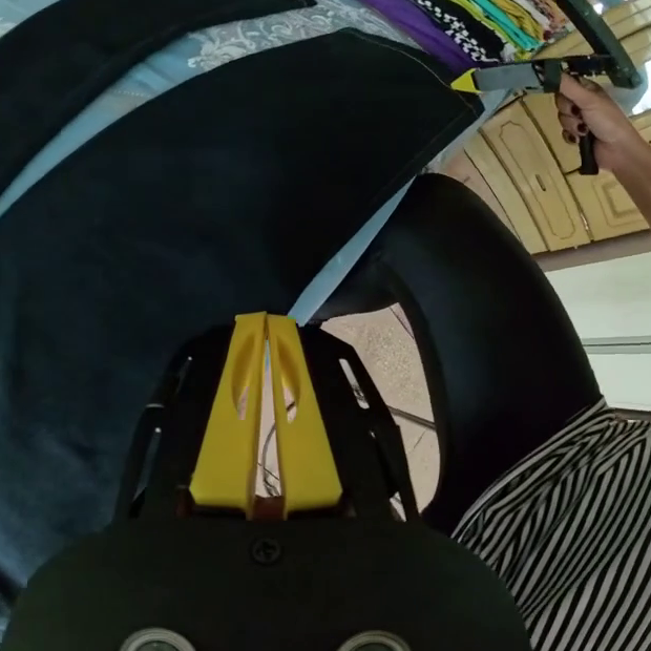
Q: Compute the depth of pixel (134, 186) in camera coordinates. I need it in cm. Tell me briefly.
A: Roughly 21.9 cm.
Q: Can you estimate how far pixel (83, 290) is from pixel (87, 222) (cm)? Answer in a sentence.
A: It's about 6.6 cm.
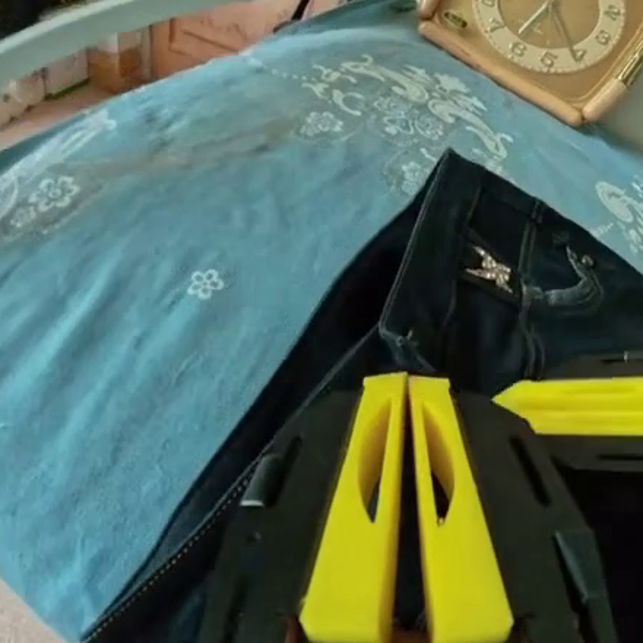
Q: Compute the depth of pixel (418, 276) in camera coordinates. I need it in cm. Tell me briefly.
A: Roughly 31.3 cm.
Q: Can you estimate how far pixel (633, 328) is from pixel (474, 31) (cm)? Answer in a sentence.
A: It's about 72.9 cm.
